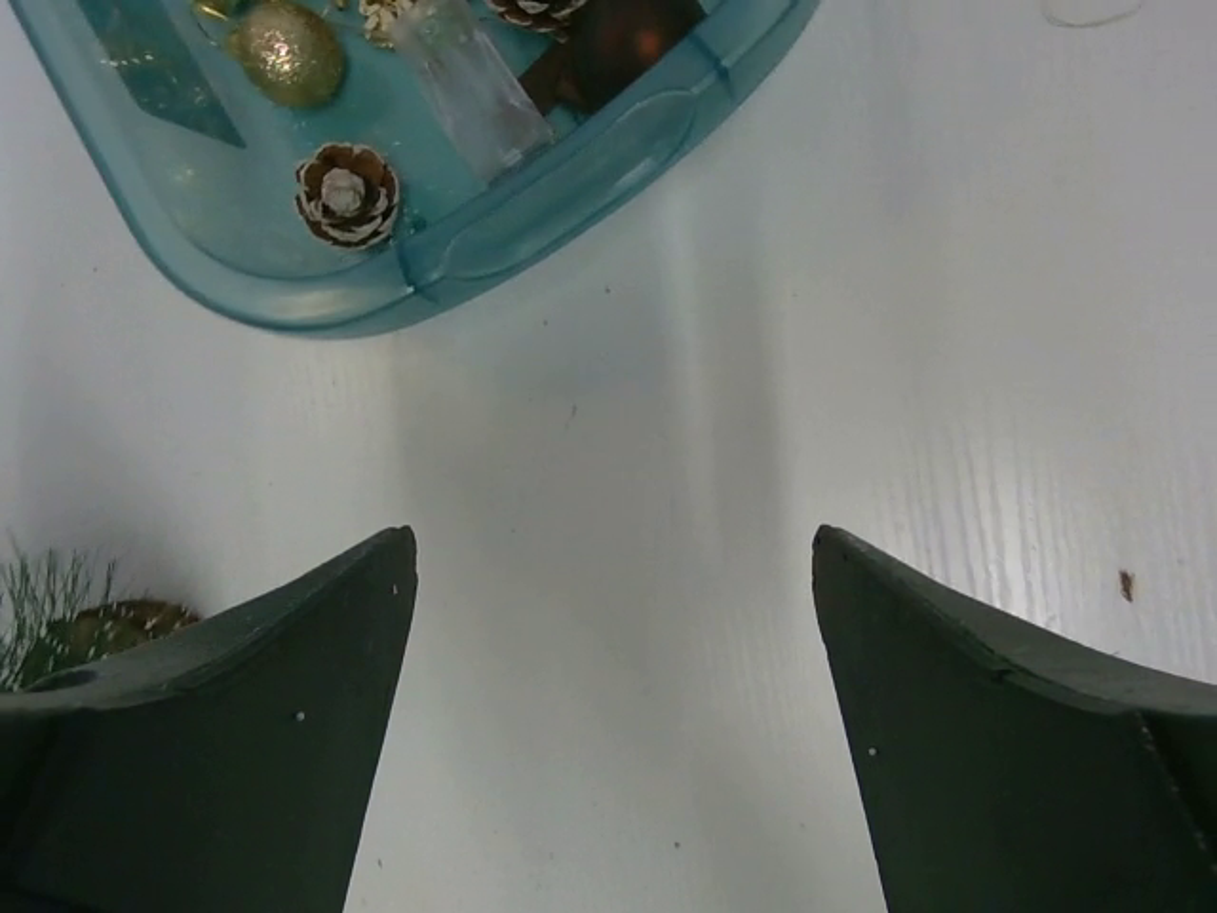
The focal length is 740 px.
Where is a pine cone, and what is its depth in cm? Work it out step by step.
Location: (348, 198)
Opposite edges: (297, 192), (400, 199)
Size in pixels = √((400 − 297)² + (199 − 192)²) = 103 px
Physical size ≈ 3.8 cm
Distance = focal length × physical size ÷ size in pixels = 740 × 3.8 ÷ 103 = 27.3 cm
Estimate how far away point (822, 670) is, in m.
0.266
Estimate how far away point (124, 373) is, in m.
0.340
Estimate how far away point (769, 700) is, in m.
0.270
